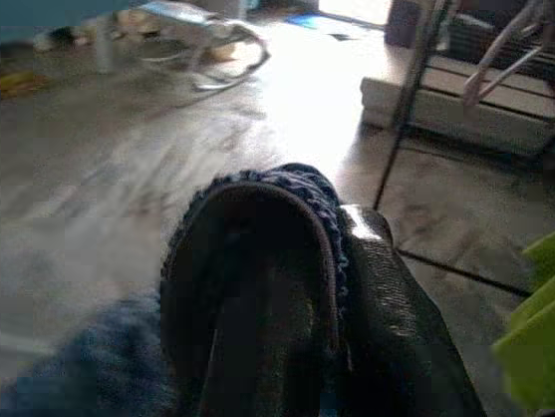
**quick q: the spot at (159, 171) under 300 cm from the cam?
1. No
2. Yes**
2. Yes

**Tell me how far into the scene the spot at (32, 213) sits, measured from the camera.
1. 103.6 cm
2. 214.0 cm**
1. 103.6 cm

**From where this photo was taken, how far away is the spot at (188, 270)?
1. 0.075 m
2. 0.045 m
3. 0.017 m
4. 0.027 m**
1. 0.075 m

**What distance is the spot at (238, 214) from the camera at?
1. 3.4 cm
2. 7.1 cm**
2. 7.1 cm

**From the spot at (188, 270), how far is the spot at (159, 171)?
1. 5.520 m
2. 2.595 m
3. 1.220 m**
3. 1.220 m

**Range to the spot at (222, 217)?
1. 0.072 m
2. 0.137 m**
1. 0.072 m

